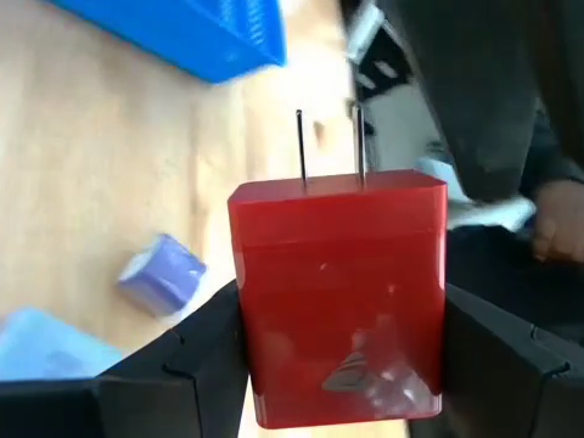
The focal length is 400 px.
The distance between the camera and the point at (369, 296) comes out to 8.6 cm.
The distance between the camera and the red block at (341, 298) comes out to 8.6 cm.
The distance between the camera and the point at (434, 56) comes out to 9.2 cm.
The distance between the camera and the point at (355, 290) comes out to 8.6 cm.
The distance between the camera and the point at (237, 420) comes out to 8.5 cm.
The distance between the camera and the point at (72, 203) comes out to 18.9 cm.
